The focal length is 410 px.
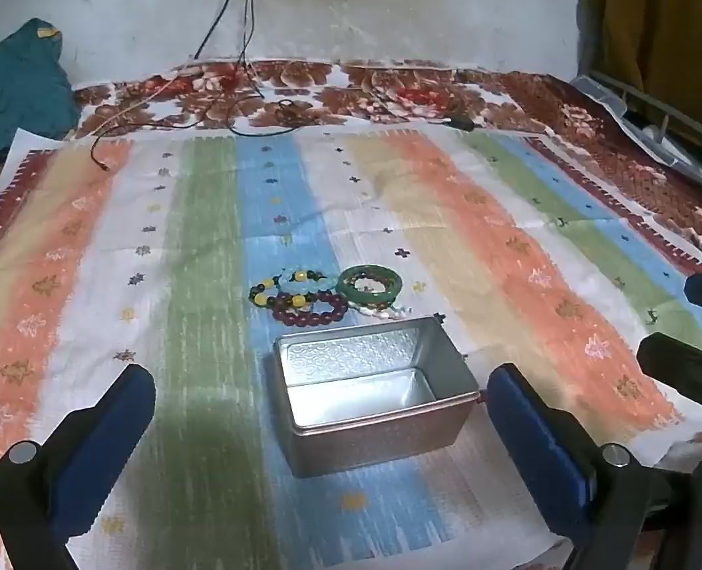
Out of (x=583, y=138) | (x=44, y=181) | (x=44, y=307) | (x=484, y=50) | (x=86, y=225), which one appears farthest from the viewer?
(x=484, y=50)

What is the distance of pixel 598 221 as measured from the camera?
67.1cm

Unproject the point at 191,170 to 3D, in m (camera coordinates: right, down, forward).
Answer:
(-0.277, -0.198, 0.653)

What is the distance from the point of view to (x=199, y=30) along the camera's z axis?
0.913m

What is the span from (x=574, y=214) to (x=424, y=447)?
1.887 feet

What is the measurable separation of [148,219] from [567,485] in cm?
59.1

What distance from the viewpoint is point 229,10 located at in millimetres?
898

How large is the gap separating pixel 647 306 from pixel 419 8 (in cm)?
103.1

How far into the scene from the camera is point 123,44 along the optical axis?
87.0 cm

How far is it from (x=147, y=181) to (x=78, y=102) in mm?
526

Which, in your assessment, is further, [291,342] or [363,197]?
[363,197]

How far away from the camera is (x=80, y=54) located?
840mm

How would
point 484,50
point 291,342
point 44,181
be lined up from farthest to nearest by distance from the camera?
point 484,50 > point 44,181 > point 291,342

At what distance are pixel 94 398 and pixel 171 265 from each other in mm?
203

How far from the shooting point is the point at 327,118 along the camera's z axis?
897 millimetres

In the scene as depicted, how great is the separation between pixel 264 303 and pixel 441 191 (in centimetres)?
38.6

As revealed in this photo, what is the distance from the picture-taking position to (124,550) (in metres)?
0.211

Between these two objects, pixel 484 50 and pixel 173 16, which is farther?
pixel 484 50

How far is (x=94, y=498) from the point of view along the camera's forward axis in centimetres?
6.7

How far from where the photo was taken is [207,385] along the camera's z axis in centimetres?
34.2

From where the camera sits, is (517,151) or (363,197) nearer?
(363,197)

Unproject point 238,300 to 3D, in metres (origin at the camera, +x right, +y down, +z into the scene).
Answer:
(-0.122, 0.018, 0.433)

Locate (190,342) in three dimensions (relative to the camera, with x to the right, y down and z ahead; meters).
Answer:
(-0.157, 0.058, 0.379)
